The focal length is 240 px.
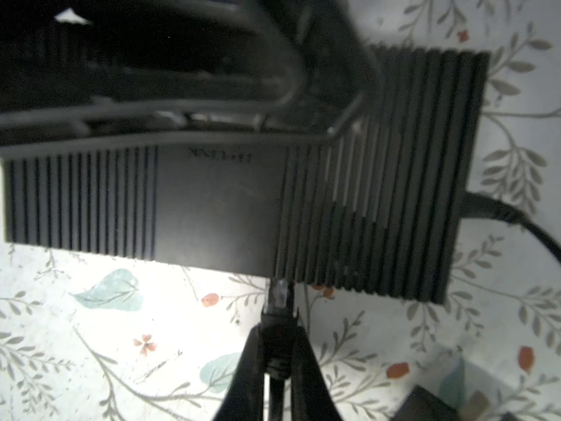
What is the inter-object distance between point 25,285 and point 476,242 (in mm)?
198

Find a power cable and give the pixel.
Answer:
(542, 235)

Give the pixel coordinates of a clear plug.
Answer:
(279, 291)

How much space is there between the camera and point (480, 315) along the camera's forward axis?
96 millimetres

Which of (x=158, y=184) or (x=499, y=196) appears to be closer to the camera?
(x=158, y=184)

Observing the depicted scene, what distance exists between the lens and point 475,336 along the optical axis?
9.7 centimetres

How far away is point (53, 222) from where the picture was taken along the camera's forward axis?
80 millimetres

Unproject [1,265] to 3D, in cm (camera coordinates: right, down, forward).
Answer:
(-13.0, 2.4, 10.9)

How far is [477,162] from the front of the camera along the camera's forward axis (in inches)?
3.50

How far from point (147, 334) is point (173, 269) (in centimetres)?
3.2

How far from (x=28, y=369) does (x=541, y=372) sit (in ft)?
0.752

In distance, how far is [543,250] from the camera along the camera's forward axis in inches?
3.59

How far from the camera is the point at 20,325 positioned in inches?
4.44

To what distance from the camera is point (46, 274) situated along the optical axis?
0.355 feet

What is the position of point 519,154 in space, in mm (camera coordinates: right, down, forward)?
(88, -19, 87)

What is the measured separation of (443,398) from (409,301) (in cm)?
4.3

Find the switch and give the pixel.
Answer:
(227, 211)

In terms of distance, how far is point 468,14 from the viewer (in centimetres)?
8.3

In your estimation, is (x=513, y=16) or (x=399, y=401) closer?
(x=513, y=16)
